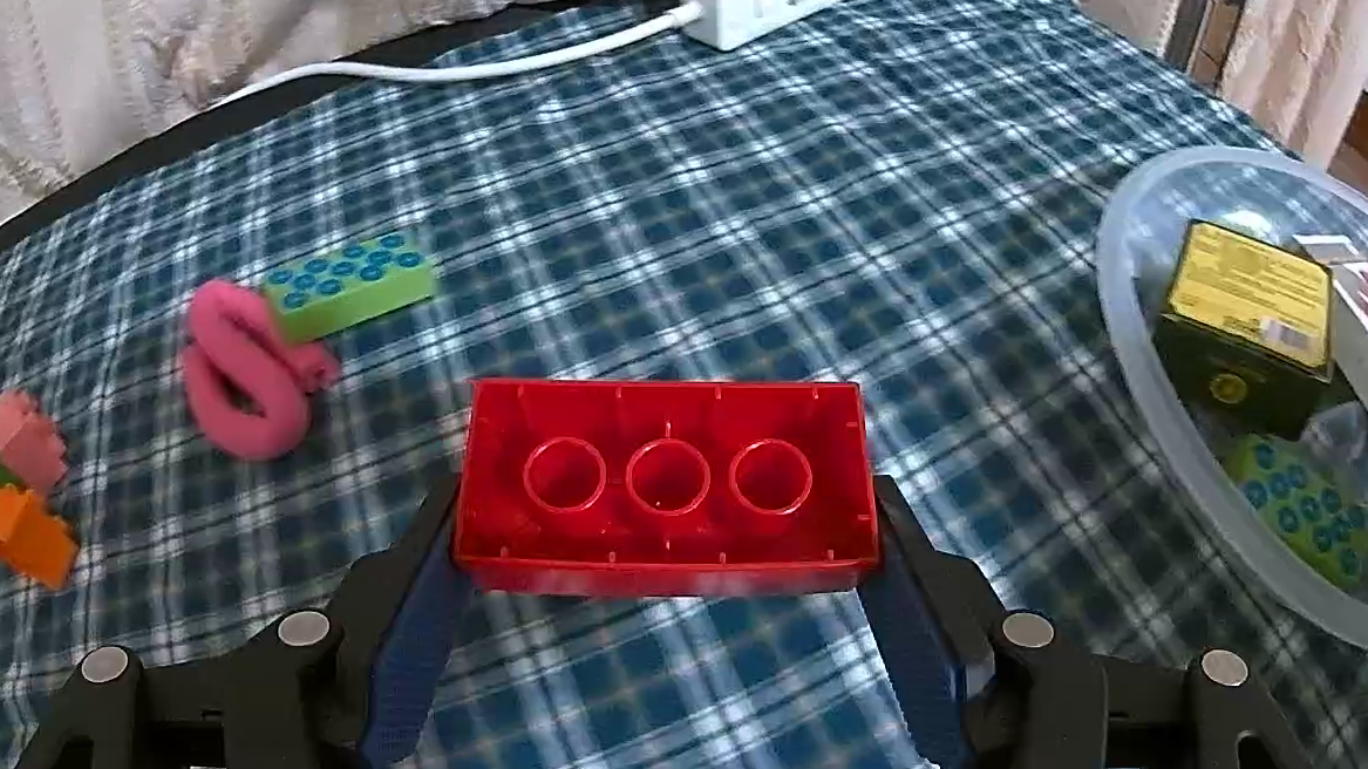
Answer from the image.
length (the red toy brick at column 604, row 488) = 6.3cm
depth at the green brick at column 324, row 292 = 23.0cm
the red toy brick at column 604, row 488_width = 3.3cm
